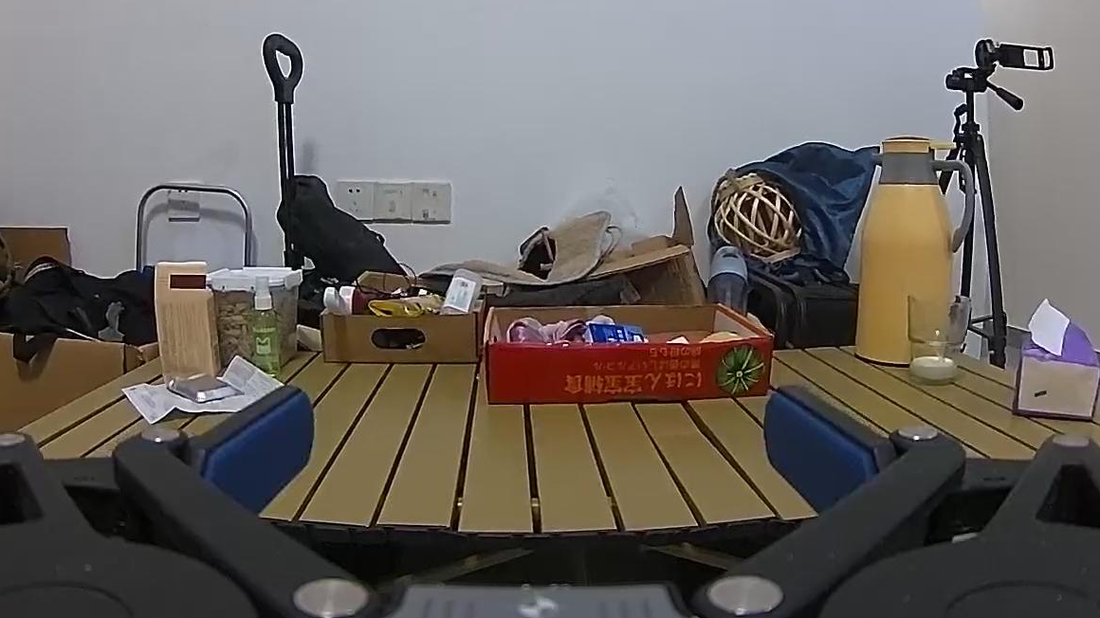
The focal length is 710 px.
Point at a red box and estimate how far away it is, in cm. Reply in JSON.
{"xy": [657, 371], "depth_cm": 75.1}
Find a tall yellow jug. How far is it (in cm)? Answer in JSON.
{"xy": [910, 246], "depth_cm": 84.0}
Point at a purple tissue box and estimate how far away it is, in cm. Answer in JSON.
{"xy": [1057, 388], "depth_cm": 57.8}
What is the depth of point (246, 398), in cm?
73.3
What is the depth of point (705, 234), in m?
1.535
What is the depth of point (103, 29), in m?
1.447
